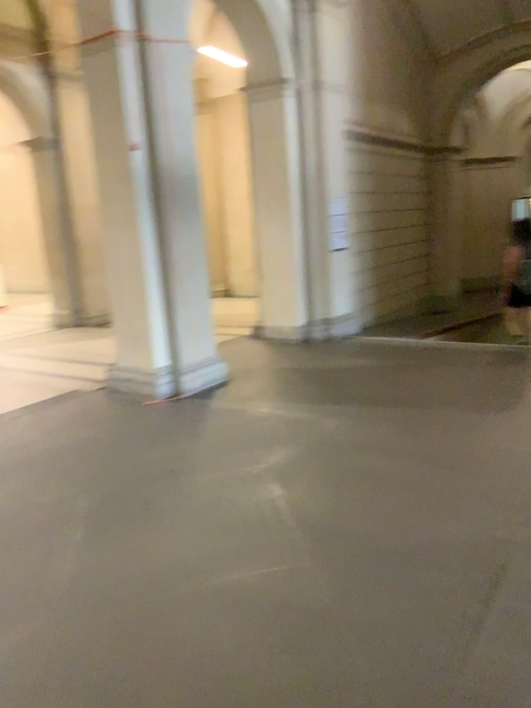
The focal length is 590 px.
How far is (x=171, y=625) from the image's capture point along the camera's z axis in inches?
93.4

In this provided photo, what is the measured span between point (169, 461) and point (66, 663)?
1.89 metres

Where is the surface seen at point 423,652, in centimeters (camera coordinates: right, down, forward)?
(57, 111, 213)

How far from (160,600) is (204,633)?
0.31m

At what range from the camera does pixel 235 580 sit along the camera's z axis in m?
2.64

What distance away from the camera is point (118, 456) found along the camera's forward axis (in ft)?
13.8

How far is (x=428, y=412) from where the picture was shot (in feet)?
15.3

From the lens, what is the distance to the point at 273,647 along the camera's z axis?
2.21 m

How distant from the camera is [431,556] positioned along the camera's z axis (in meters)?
2.71

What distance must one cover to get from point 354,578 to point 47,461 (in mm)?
2544

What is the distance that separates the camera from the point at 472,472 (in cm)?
355

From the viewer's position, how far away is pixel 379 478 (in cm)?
357

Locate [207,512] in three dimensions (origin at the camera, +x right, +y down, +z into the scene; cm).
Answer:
(-32, 93, 331)

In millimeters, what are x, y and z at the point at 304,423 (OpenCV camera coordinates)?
(312, 602, 4605)

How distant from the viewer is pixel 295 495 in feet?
11.3

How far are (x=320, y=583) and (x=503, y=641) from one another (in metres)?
0.76
